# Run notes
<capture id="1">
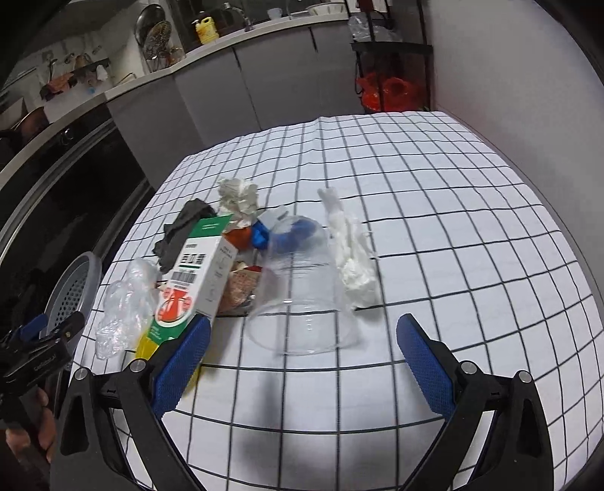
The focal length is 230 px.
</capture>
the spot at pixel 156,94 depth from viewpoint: 68.4 centimetres
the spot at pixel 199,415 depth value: 14.1 centimetres
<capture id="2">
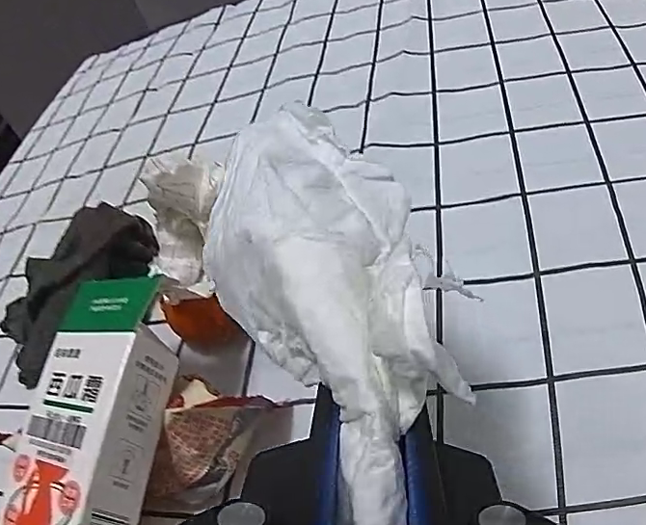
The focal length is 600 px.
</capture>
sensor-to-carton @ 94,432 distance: 17.1 centimetres
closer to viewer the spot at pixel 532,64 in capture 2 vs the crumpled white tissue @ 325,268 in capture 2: the crumpled white tissue @ 325,268 in capture 2
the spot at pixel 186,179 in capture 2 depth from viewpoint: 23.1 centimetres
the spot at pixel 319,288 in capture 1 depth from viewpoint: 19.5 centimetres
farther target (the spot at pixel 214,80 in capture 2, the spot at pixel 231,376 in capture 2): the spot at pixel 214,80 in capture 2
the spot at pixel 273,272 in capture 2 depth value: 11.6 centimetres
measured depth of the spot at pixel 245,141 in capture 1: 46.5 centimetres
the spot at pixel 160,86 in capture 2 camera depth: 45.2 centimetres
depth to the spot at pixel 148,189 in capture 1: 73.0 centimetres
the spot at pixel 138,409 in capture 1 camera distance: 4.3 centimetres
